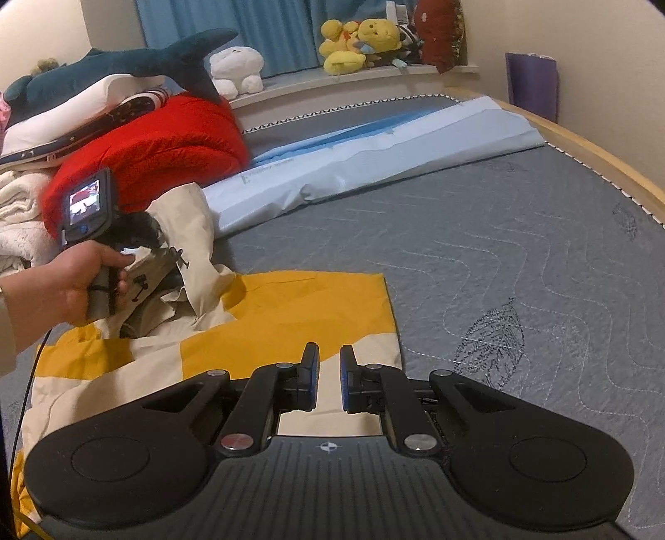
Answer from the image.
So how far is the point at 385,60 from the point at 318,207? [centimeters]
Around 93.3 centimeters.
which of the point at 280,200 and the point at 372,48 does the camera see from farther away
The point at 372,48.
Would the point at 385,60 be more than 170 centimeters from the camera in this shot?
No.
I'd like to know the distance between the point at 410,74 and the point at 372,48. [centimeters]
Around 18.9 centimeters.
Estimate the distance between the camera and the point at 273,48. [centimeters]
Around 133.9 centimeters.
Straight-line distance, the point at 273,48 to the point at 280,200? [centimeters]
Around 140.1 centimeters.
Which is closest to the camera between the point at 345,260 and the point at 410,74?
The point at 345,260.
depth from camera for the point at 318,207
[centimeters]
Around 55.4 centimeters.
